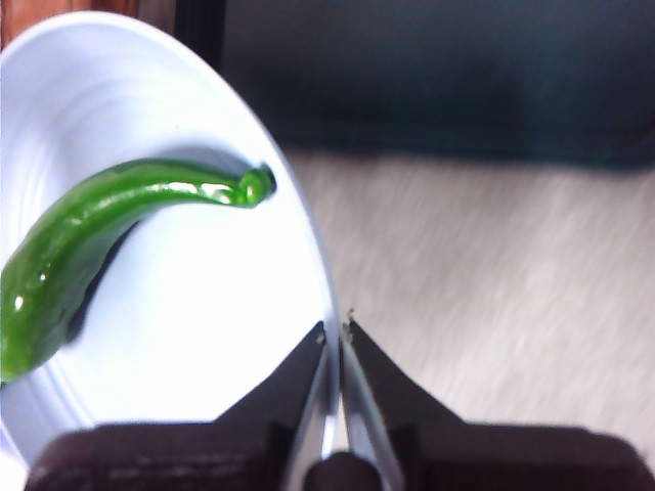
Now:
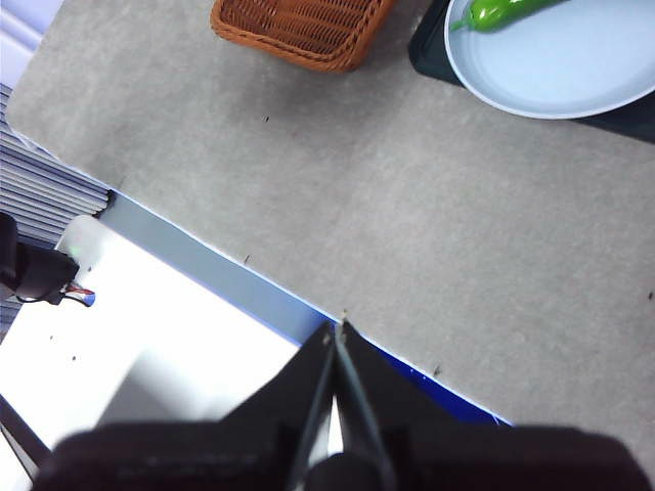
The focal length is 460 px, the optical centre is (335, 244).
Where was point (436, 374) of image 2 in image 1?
out of view
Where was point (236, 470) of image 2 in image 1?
on the gripper
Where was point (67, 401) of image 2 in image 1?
out of view
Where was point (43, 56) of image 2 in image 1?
out of view
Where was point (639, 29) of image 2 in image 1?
out of view
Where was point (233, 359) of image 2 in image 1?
out of view
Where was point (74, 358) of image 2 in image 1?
out of view
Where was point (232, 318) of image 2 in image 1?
out of view
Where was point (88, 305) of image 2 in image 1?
out of view
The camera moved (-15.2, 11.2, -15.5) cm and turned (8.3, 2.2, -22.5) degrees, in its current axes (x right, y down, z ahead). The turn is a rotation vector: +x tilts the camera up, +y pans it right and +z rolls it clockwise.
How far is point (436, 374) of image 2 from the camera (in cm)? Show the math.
Same point in image 1: out of view, so can't triangulate
Depth by eye ≈ 37.2 cm
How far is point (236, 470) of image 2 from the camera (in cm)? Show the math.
Same point in image 1: it moves with the camera, so can't triangulate
Depth by eye ≈ 5.3 cm
